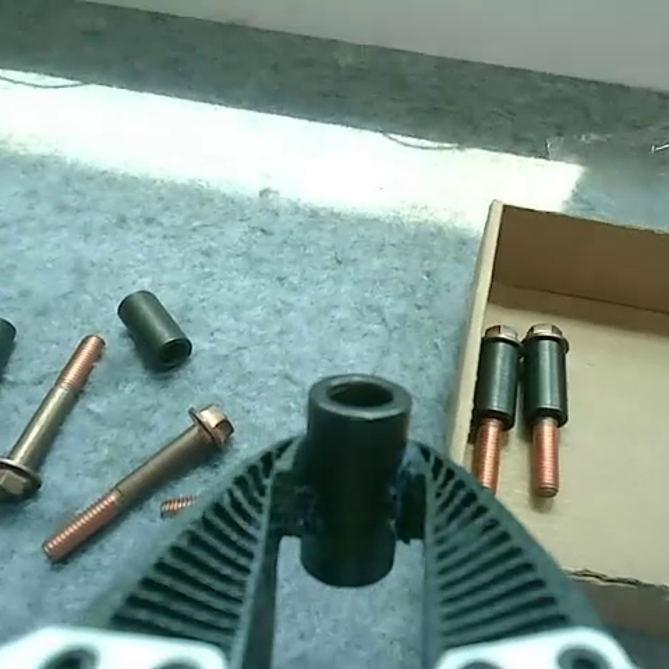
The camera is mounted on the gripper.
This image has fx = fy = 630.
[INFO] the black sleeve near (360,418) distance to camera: 4.2 in
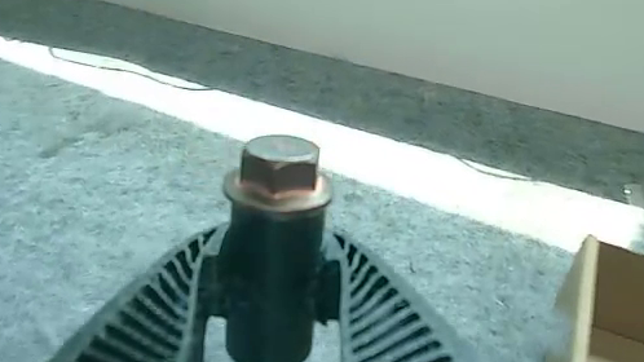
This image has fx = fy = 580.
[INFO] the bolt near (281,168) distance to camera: 4.1 in
